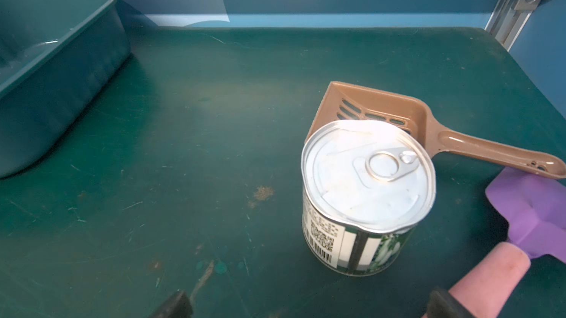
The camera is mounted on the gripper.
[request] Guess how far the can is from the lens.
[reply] approx. 15.1 centimeters
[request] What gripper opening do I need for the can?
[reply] approx. 7.2 centimeters
